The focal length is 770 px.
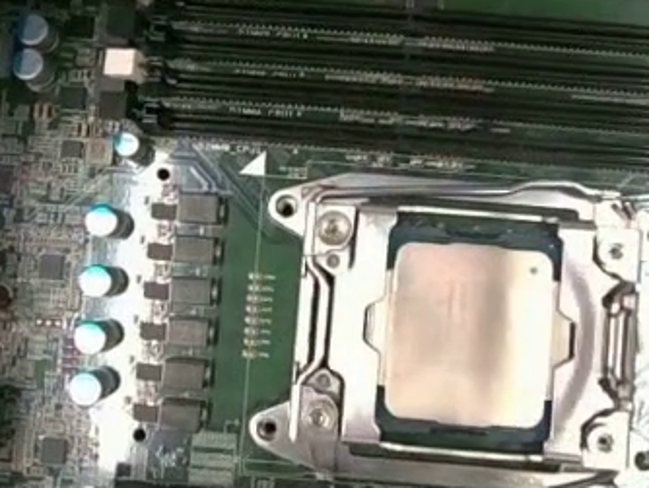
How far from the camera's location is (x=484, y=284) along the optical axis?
0.186 m

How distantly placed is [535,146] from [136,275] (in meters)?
0.106

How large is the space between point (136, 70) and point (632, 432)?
149 millimetres

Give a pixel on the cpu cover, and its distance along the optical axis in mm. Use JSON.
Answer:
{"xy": [331, 325], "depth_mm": 189}

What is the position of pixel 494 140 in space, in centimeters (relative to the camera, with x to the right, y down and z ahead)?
(4.3, -2.6, 19.4)

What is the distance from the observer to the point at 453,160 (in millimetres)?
195

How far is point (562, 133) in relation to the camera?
195 millimetres

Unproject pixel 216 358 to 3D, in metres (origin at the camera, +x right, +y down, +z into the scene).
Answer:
(-0.027, 0.029, 0.194)

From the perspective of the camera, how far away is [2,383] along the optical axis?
0.640ft

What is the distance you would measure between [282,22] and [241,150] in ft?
0.112

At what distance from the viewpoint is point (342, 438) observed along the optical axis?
0.187 meters

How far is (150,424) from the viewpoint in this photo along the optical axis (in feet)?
0.636

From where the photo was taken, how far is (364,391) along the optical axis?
0.186 m

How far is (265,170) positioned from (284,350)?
0.151 feet

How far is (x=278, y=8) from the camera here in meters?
0.196
